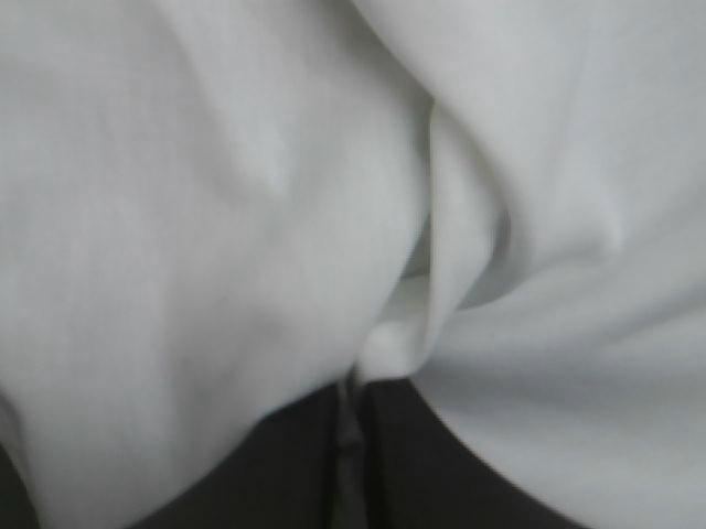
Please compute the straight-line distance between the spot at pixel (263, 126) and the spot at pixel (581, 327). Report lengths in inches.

About 3.1 in

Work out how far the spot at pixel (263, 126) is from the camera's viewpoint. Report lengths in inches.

About 4.2 in

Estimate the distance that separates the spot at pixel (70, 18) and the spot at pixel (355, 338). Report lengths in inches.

About 3.2 in

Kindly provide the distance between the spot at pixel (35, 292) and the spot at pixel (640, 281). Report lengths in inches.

About 4.9 in

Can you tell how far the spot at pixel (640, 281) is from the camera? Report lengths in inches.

About 4.7 in

